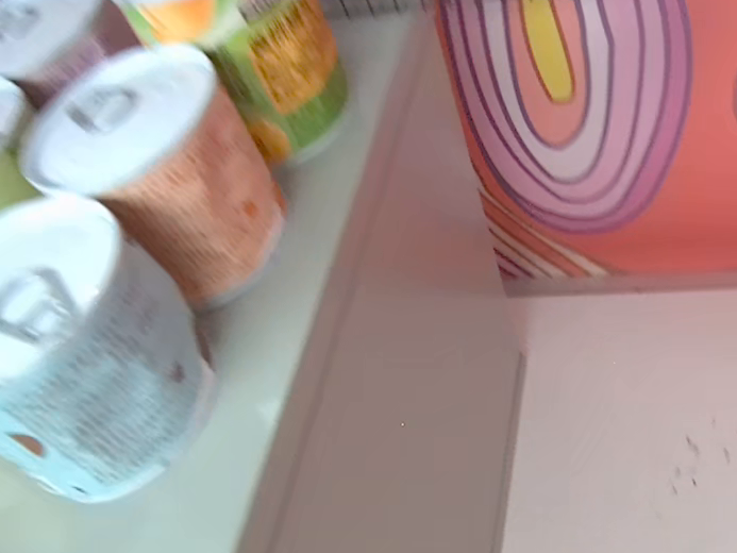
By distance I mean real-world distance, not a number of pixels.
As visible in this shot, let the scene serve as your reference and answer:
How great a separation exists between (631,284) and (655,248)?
0.040m

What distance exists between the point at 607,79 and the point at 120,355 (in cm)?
46.6

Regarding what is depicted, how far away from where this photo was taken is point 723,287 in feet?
2.076

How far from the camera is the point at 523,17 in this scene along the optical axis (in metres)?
0.558

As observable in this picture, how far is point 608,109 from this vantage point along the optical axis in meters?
0.587

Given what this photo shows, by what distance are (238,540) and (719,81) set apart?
0.498 metres

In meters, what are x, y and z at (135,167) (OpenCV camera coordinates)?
(-0.076, -0.032, 0.259)

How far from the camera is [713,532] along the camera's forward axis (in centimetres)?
49.7

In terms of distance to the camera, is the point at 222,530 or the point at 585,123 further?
the point at 585,123

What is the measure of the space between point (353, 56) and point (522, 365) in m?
0.357

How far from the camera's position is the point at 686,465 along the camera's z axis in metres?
0.536

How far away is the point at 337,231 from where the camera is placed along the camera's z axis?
0.983 ft

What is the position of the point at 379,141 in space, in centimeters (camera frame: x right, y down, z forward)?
(0.7, -5.5, 33.6)

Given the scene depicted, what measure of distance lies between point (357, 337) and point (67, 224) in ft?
0.381

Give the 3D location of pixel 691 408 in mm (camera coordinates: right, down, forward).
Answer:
(274, 106, 566)

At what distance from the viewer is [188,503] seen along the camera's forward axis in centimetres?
24.2

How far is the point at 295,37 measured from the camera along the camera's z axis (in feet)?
1.012

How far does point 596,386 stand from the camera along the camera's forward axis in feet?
2.005

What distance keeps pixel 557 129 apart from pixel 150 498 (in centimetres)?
47.4
